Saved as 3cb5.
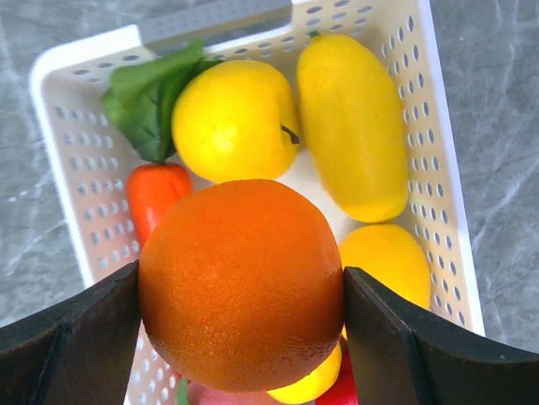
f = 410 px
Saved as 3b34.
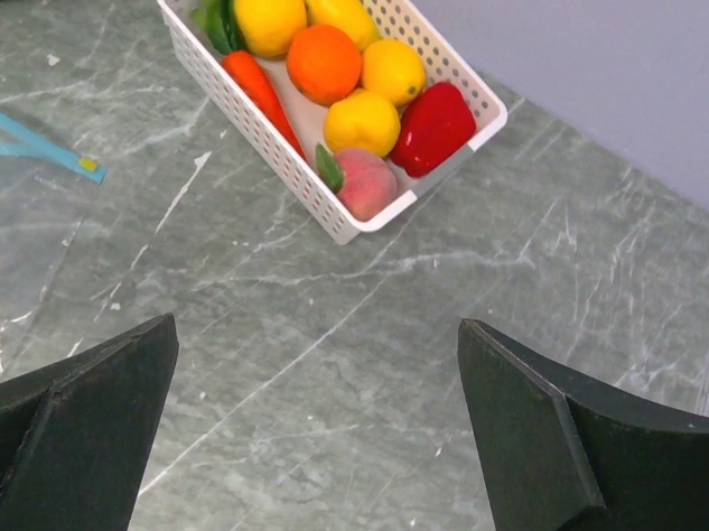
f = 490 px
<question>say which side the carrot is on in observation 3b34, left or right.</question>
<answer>left</answer>
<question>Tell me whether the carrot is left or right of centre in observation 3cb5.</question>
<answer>left</answer>
